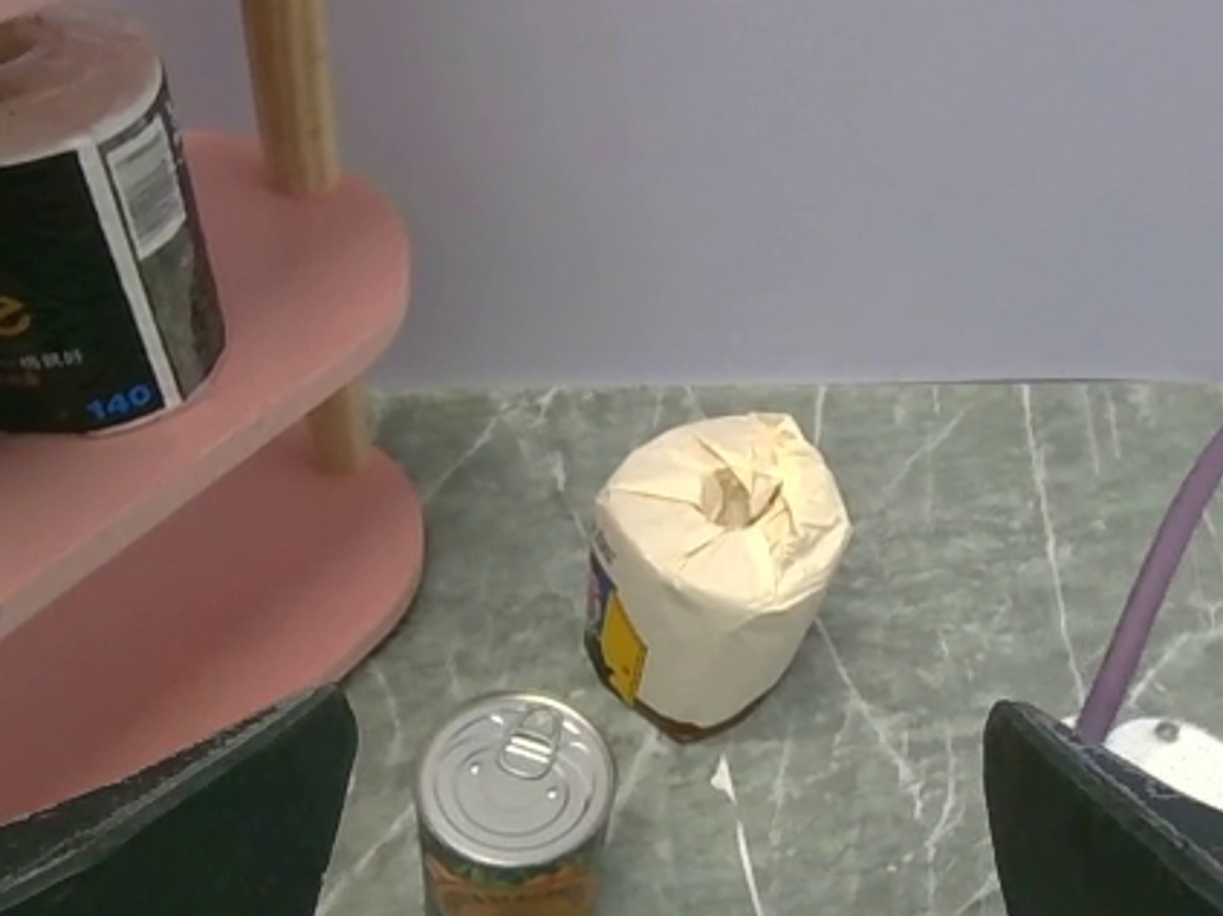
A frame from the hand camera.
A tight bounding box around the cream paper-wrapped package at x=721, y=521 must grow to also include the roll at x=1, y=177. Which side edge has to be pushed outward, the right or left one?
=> left
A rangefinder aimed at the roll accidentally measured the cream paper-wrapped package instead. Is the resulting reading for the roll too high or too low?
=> too high
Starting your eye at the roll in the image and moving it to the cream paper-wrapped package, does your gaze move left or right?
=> right
